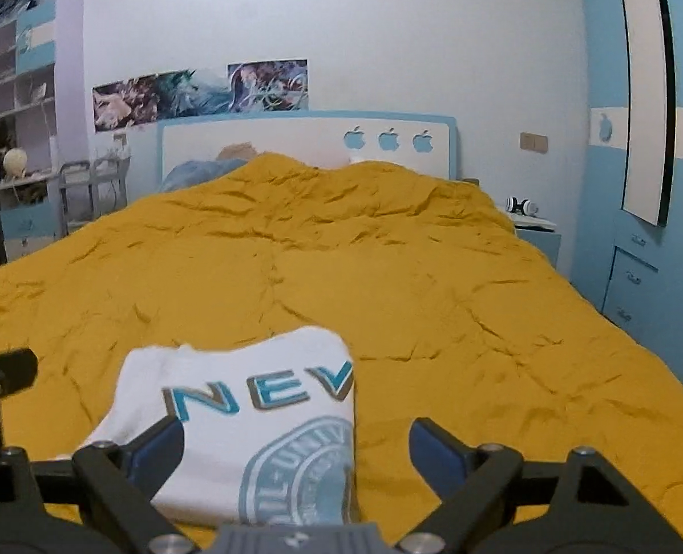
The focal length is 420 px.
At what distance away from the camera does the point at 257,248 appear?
1099mm

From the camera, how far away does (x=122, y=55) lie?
196.4 centimetres

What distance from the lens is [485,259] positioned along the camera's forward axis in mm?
1003

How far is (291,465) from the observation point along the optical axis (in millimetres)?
263

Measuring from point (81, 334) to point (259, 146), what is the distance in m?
1.658

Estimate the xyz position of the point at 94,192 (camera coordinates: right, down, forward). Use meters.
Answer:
(-1.263, -0.474, 1.935)

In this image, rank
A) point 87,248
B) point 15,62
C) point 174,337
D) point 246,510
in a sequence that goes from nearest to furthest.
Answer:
1. point 246,510
2. point 174,337
3. point 87,248
4. point 15,62

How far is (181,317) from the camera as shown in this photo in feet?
2.148

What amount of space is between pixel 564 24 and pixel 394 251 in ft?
6.061

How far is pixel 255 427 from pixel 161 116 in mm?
2227

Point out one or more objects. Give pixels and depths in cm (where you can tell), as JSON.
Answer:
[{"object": "mustard-yellow bedspread", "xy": [360, 257], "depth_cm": 99.1}, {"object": "nightstand", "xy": [534, 236]}, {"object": "small white T-shirt", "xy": [258, 423]}, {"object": "blue wardrobe", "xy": [674, 138]}]

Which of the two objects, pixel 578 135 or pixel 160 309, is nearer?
pixel 160 309

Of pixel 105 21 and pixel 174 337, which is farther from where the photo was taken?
pixel 105 21

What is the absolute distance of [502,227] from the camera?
1.388 meters

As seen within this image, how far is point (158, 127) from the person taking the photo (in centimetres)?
207.2

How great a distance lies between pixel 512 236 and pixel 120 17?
2.313 m

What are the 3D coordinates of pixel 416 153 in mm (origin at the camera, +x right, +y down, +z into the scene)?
(372, -607, 2015)

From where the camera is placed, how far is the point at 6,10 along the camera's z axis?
1.680 m
